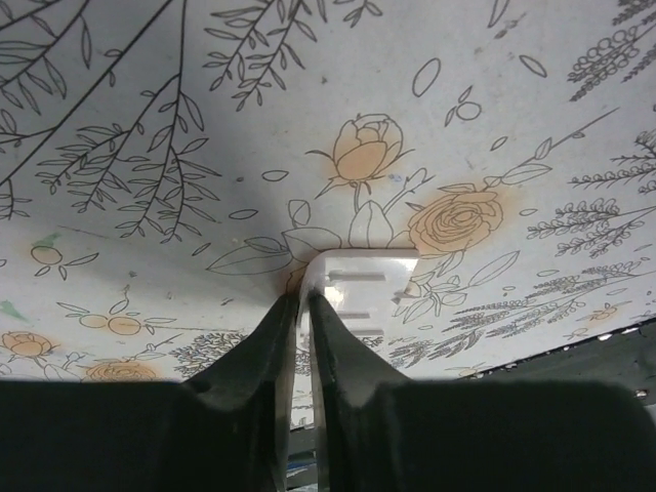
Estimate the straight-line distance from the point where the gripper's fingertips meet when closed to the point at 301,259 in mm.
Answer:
23

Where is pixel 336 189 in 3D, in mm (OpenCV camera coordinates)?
(2, -14, 112)

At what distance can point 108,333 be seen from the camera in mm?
154

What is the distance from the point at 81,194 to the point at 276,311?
0.06m

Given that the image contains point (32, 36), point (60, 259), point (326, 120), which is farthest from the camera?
point (60, 259)

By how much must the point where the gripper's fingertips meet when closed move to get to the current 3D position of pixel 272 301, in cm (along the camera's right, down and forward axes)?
(-1.1, -0.1, 0.0)

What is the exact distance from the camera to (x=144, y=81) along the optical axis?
0.08 metres

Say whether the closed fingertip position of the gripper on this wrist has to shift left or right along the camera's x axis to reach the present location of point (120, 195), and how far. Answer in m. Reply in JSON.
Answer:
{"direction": "left", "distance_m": 0.042}

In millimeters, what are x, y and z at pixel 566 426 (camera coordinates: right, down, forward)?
(17, 13, 32)

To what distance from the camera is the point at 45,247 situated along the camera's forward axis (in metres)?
0.12

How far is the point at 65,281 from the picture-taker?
0.13 m

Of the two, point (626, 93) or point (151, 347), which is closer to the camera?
point (626, 93)

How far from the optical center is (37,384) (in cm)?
3.3

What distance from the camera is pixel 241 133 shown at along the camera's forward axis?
96 millimetres

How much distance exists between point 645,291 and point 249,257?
147mm

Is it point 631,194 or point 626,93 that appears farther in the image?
point 631,194

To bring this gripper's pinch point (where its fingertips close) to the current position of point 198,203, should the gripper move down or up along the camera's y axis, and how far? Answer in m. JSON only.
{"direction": "up", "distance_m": 0.031}

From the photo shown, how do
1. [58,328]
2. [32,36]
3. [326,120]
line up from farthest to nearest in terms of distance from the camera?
[58,328]
[326,120]
[32,36]

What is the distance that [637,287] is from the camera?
167 mm

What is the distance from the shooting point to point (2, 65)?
0.08 m

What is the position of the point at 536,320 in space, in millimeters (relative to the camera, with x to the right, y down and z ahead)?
(83, 30, 180)

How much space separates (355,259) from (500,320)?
78 millimetres

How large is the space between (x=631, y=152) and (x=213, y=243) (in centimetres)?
11.0

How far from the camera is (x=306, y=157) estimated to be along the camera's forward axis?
0.10 meters

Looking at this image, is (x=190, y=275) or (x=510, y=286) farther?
(x=510, y=286)

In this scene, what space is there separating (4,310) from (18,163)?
6.7 cm
